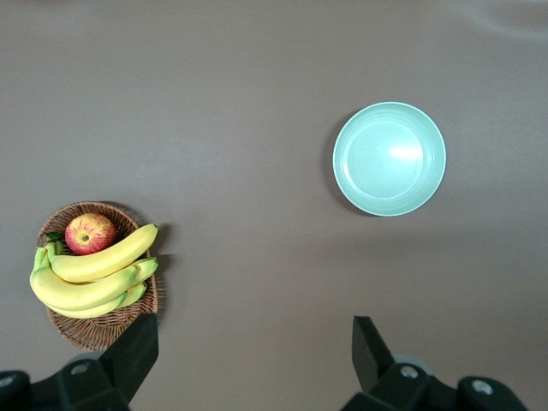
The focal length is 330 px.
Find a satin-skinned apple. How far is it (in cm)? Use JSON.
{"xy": [90, 233], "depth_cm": 54.0}
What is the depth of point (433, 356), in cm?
63.4
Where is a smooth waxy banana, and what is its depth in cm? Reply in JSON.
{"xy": [74, 269], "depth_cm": 52.4}
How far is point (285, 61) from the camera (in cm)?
58.5
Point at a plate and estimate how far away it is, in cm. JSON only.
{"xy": [389, 151], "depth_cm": 59.6}
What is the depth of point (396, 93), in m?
0.591
